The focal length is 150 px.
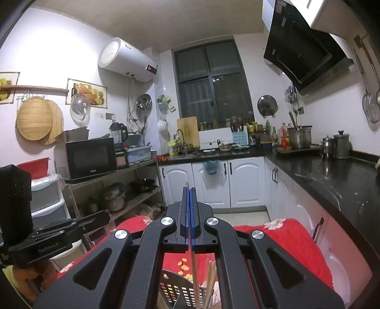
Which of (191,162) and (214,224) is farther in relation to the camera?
(191,162)

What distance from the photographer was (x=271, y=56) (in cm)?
100.2

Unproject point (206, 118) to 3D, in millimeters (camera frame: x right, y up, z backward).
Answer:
(275, 584, -2218)

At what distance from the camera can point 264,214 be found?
1404 mm

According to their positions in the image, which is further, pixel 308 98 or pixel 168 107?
pixel 168 107

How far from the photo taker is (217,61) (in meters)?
2.02

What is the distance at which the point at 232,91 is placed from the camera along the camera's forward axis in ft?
6.60

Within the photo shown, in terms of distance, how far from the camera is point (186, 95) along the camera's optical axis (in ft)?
7.62

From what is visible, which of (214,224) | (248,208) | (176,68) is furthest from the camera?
(176,68)

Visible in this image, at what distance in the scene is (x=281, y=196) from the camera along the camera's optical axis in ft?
2.80

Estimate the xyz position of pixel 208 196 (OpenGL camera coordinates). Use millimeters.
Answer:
(232, -476, -1663)

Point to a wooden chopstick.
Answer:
[194, 268]

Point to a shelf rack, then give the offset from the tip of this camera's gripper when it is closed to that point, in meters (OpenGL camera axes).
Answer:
(133, 190), offset (-0.672, -0.378, -1.513)

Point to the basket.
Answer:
(176, 292)

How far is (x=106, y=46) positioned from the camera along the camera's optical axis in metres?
1.18

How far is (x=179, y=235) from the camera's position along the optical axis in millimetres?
73

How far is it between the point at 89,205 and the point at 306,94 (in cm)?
235.0

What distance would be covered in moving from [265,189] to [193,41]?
8.446ft

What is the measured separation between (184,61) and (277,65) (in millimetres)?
1695

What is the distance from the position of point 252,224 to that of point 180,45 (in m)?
2.93
